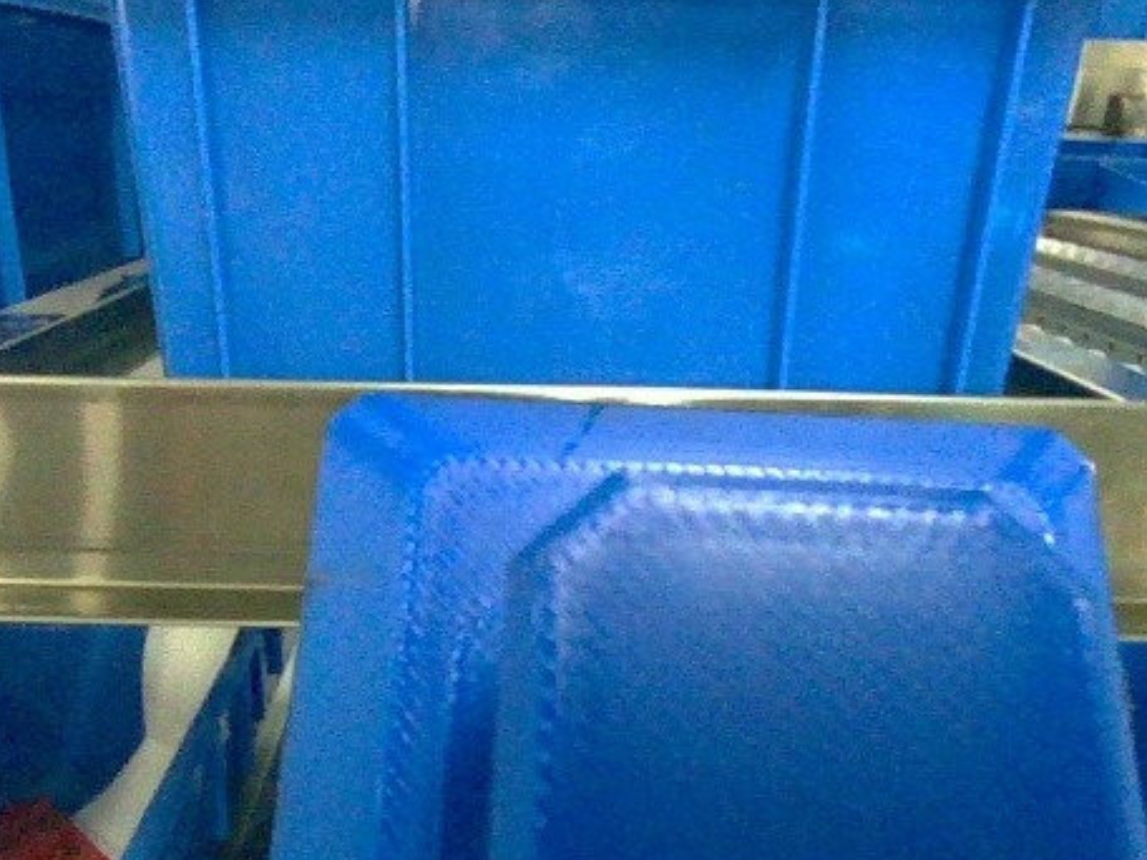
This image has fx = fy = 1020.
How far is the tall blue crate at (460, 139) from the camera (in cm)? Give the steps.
Physical size ~ 31.2 cm
Endpoints: (132, 133), (1058, 152)
Size in pixels = sqrt((1058 - 132)**2 + (152 - 133)**2) = 926 px
Distance = focal length * physical size / size in pixels = 1020 * 31.2 / 926 = 34.4 cm
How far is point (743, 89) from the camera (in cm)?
33.1
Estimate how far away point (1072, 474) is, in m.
0.07
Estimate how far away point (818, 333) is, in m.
0.37
